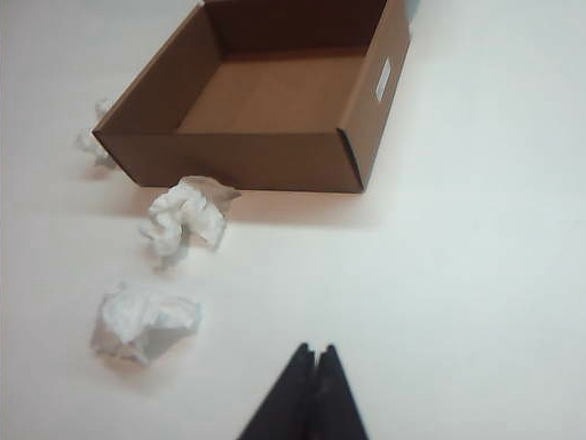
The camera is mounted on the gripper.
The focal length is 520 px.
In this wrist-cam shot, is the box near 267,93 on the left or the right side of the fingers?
Going by the photo, left.
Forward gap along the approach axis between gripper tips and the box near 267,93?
About 37.6cm, forward only.
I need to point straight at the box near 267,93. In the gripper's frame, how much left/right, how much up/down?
It's 9.0cm to the left and 11.3cm down.
